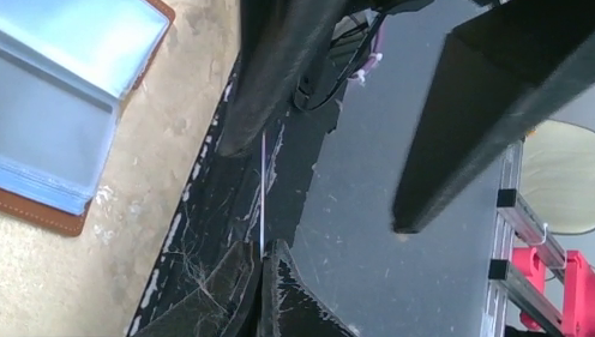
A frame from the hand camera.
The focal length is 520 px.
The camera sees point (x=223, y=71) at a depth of 397 mm.
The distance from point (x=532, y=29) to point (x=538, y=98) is 21 mm.
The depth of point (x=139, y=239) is 331 mm.
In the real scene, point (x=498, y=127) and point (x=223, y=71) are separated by 289 mm, point to point.
